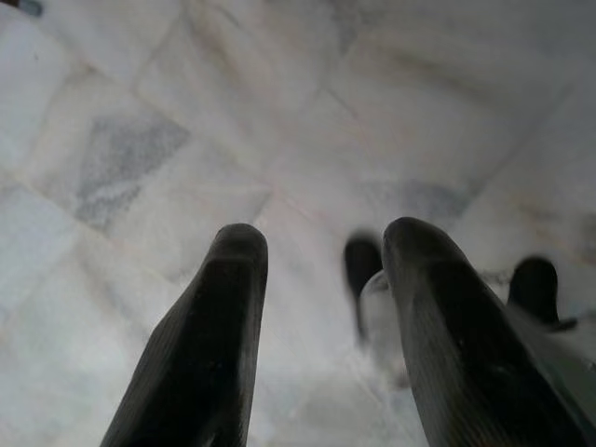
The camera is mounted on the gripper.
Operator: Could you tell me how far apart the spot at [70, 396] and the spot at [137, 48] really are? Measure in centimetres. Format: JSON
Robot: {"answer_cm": 65.6}
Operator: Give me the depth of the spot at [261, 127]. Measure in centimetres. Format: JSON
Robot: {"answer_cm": 64.7}
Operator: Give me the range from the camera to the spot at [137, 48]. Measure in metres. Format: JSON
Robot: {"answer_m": 0.676}
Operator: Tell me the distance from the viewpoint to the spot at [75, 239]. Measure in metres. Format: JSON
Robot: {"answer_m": 0.686}
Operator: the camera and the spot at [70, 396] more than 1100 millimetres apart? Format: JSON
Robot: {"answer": false}
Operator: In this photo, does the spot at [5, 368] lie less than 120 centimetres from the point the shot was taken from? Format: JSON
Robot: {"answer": true}
